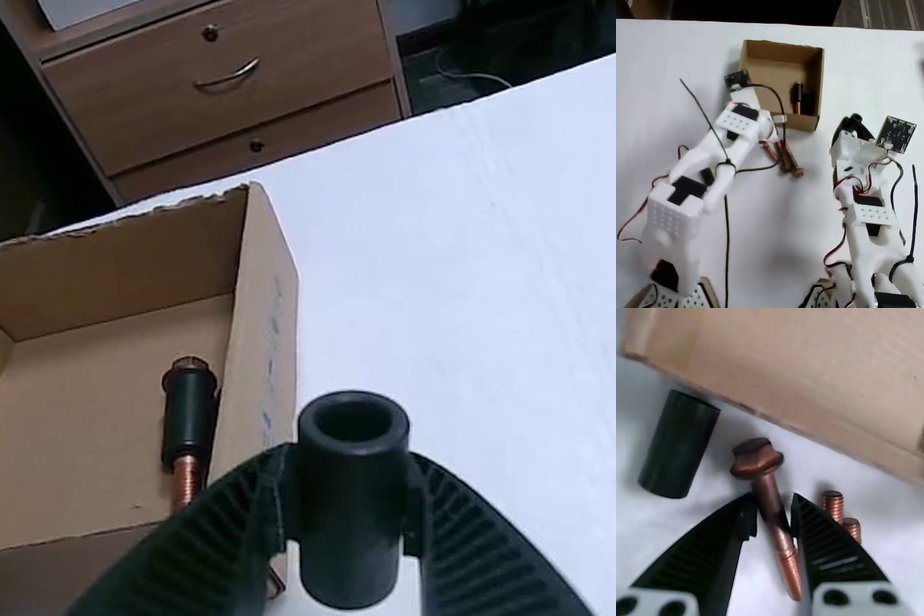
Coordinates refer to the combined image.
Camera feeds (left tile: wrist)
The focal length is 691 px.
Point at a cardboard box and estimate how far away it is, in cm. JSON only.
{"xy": [261, 321], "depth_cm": 23.1}
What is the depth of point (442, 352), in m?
0.250
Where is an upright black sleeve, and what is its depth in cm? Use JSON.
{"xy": [354, 507], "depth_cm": 12.0}
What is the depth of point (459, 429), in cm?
22.7
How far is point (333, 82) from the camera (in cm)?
89.3
